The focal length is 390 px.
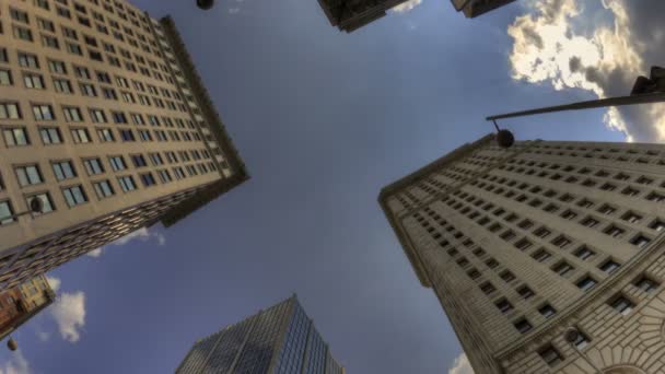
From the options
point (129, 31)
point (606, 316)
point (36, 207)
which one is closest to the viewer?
point (36, 207)

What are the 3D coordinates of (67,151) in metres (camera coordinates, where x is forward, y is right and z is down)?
(31.75, -21.45, -2.87)

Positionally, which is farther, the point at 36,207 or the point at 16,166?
the point at 16,166

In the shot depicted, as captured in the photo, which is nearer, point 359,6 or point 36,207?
point 36,207

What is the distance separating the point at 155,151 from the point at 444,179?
175ft

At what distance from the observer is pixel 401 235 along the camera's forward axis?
7575cm

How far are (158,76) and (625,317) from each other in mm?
59873

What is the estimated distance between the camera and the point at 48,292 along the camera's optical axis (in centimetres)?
7188

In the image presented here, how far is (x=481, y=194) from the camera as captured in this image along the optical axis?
2195 inches

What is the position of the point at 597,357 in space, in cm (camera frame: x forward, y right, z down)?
(2194, 1482, 950)

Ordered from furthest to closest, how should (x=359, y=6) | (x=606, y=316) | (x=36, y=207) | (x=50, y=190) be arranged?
(x=359, y=6) > (x=50, y=190) > (x=606, y=316) > (x=36, y=207)

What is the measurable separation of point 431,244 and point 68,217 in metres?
38.1

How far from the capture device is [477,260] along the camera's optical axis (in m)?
38.6

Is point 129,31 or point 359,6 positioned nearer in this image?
point 359,6

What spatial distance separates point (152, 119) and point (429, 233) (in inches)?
1510

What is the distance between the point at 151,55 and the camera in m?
59.0

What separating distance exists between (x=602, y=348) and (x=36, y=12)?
52100mm

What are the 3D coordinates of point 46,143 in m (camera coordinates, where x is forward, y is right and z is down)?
(30.22, -22.01, -3.33)

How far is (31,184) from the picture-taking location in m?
27.1

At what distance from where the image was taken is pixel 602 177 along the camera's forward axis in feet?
140

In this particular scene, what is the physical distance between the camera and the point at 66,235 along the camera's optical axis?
106ft

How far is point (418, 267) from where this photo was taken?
75125 mm

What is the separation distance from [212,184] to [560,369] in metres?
51.3
